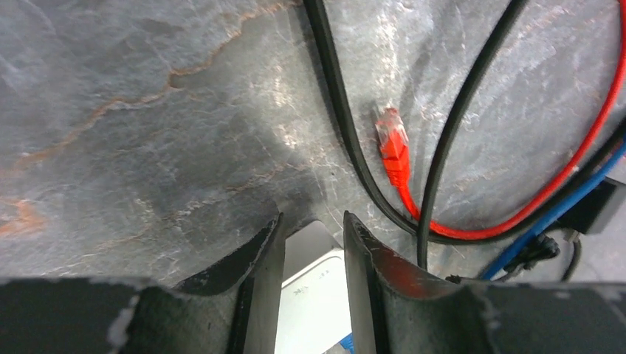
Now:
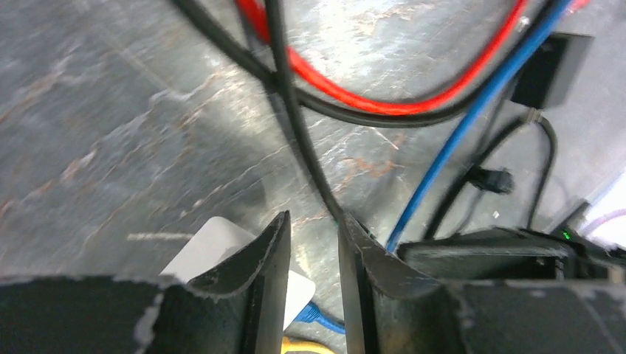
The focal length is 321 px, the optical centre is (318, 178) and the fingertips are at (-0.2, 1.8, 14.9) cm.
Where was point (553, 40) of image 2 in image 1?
[605, 183]
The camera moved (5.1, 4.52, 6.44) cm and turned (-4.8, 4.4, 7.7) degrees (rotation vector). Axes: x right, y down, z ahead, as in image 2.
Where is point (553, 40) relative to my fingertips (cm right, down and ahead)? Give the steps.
Same point in image 1: (605, 183)
Lens distortion: small
With the camera's turn undone = (605, 183) rotated by (4.8, -4.4, -7.7) degrees = (562, 122)
Parallax in y = 122 - 40 = 82 px
Pixels from centre = 122 - 178 = -56 px
Depth = (focal length * move down - pixels from centre * move ahead) / parallax = (321 * 4.52 - (-56) * 6.44) / 82 = (1450.92 - (-360.64)) / 82 = 1811.56 / 82 = 22.1 cm
Right of the camera ~ 16.4 cm
Down from the camera ~ -9.7 cm
From the fingertips = (right, down, depth) - fingertips = (16.4, -9.7, 22.1) - (-0.2, 1.8, 14.9) = (16.6, -11.5, 7.2) cm
Between the fingers? no
